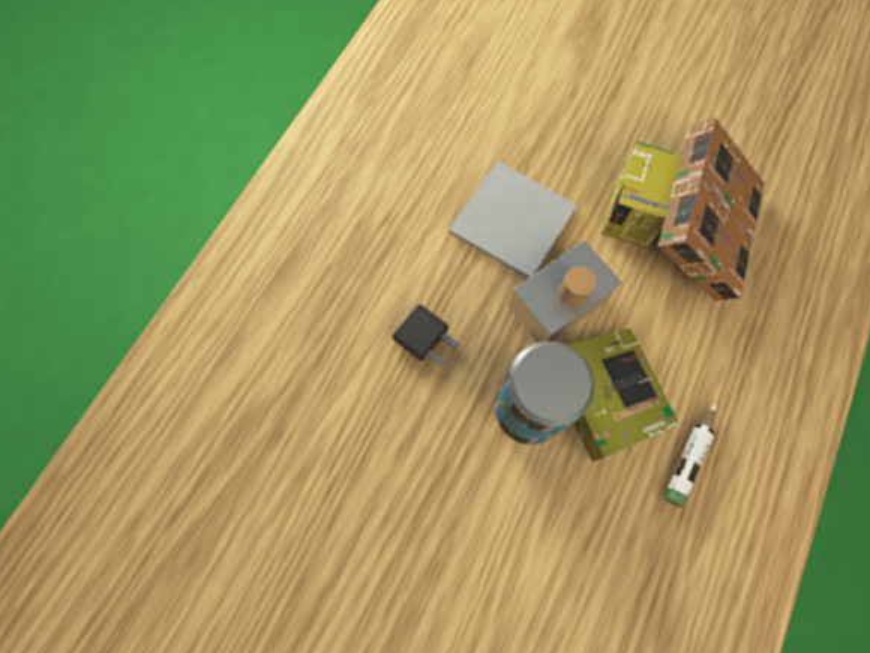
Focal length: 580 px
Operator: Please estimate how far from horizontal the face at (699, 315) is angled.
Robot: 0 degrees
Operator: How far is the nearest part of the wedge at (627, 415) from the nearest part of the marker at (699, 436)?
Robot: 0.013 meters
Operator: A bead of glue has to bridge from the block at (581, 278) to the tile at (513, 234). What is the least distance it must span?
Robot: 0.009 meters
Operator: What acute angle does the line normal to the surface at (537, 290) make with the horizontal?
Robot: 90 degrees
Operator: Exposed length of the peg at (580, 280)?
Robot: 0.031 meters
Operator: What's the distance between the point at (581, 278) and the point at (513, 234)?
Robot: 0.114 meters
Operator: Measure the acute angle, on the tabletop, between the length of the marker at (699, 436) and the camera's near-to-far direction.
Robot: 32 degrees
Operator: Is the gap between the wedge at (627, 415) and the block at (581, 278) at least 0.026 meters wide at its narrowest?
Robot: no
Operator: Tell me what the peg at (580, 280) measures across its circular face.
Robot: 0.028 meters
